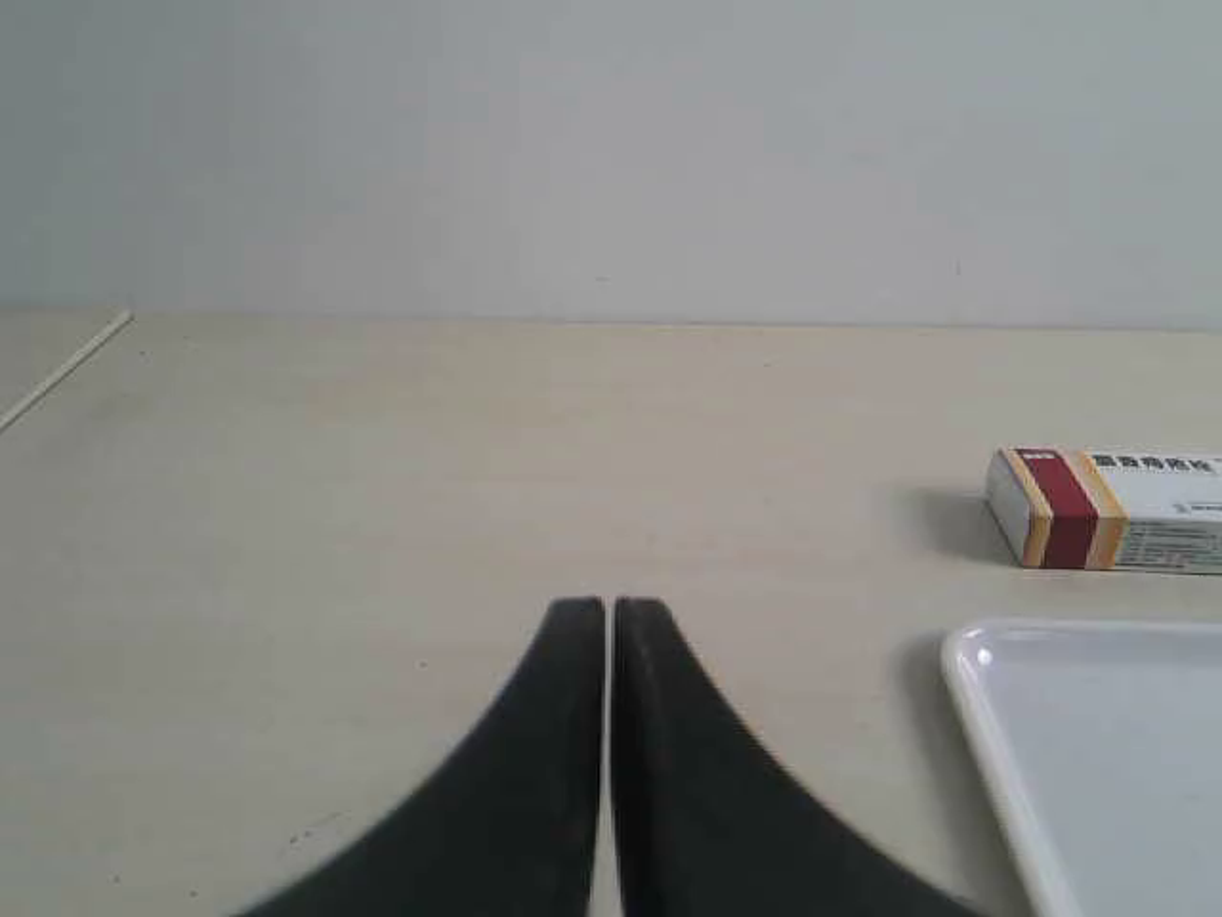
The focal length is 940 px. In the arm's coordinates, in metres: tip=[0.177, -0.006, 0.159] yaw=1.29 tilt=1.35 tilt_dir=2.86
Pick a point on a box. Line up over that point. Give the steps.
Box: at (1110, 509)
Where the gripper would land: below the picture
Offset right in the picture: about 0.228 m
Offset up in the picture: about 0.256 m
Picture right, in the arm's axes = (cos(yaw), sin(yaw)) = (cos(1.29), sin(1.29)) = (0.277, 0.961)
Picture up, in the arm's axes = (-sin(yaw), cos(yaw)) = (-0.961, 0.277)
Move = offset right * picture right + offset up * picture up = 0.228 * (0.277, 0.961) + 0.256 * (-0.961, 0.277) = (-0.183, 0.290) m
New position = tip + move = (0.177, -0.006) + (-0.183, 0.290) = (-0.006, 0.284) m
Distance to move = sqrt((-0.183)^2 + 0.290^2) = 0.343 m
Already lined up (within 0.02 m)? 0.343 >= 0.02, so no
